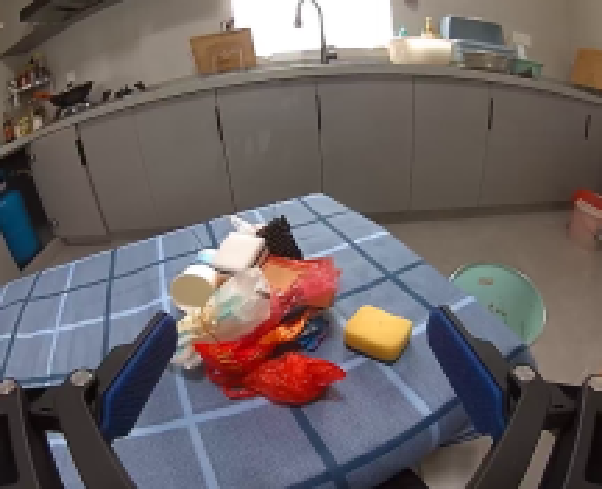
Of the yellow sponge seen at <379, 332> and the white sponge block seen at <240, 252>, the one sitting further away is the white sponge block.
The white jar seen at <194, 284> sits 38 cm from the camera.
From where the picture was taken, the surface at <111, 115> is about 118 cm away.
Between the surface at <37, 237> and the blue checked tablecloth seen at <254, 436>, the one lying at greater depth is the surface at <37, 237>.
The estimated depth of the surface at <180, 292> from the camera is 39 cm.
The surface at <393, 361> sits 30 cm from the camera.
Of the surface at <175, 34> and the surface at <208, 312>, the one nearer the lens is the surface at <208, 312>.
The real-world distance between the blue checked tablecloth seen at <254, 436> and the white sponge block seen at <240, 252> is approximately 21 cm.
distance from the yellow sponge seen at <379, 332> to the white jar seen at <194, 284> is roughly 23 cm
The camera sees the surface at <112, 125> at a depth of 121 cm.
